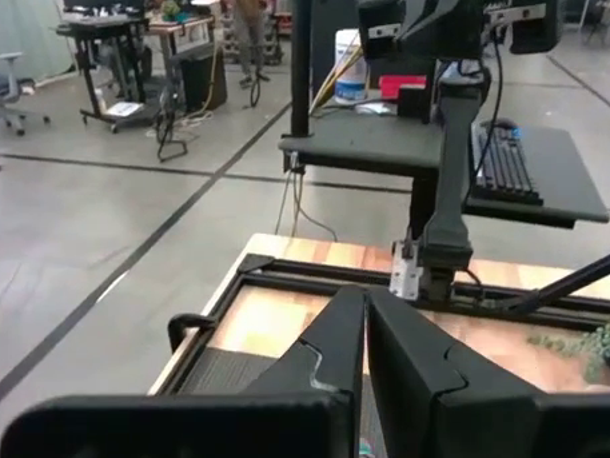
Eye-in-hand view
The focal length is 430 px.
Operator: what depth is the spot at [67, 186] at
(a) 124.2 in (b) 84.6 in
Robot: a
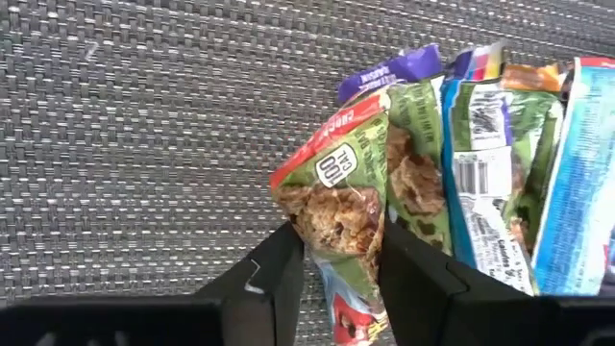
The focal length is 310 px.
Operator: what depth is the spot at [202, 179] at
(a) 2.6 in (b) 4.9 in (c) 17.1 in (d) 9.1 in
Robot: b
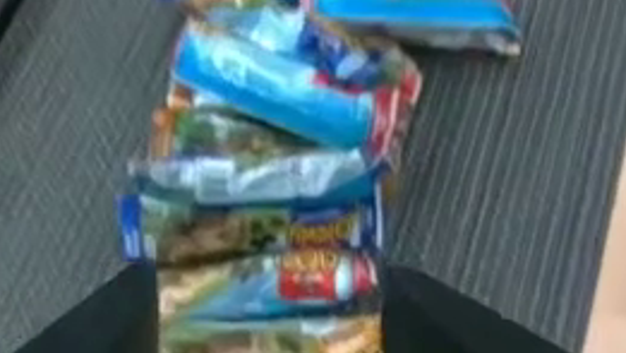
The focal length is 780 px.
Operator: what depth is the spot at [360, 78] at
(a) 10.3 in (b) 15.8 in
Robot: b
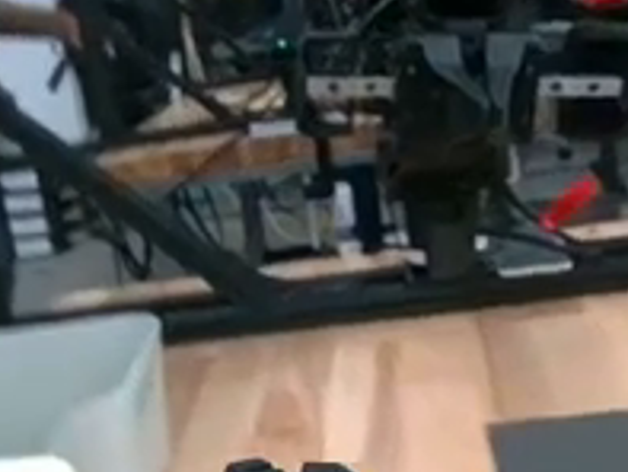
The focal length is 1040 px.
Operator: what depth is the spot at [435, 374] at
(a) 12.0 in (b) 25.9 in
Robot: b
